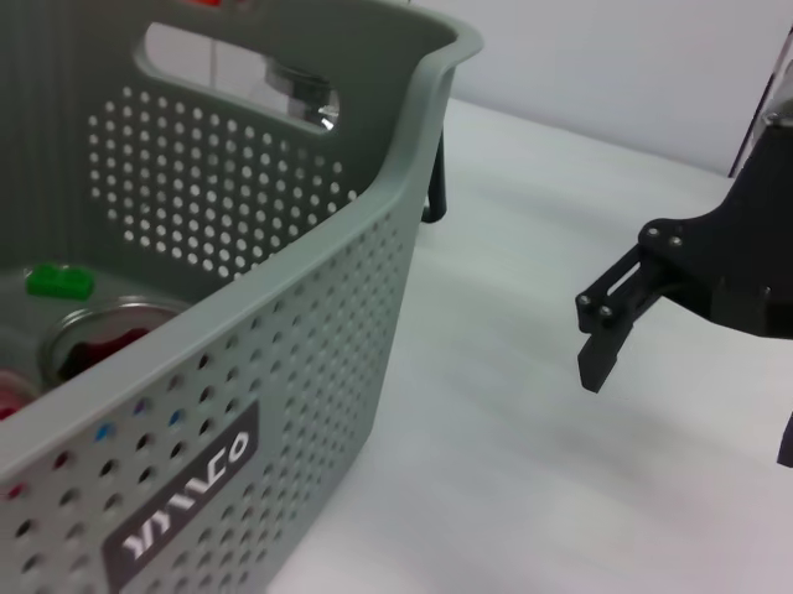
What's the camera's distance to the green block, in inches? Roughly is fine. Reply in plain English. The camera's distance to the green block comes out to 16 inches.
